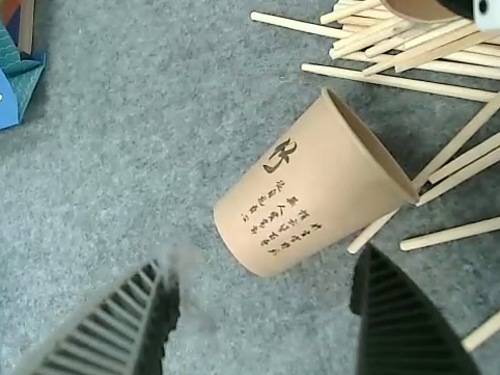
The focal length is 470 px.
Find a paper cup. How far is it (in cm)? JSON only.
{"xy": [327, 179], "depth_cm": 21.4}
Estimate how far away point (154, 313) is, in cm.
10.2
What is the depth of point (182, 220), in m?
0.33
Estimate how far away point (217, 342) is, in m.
0.29
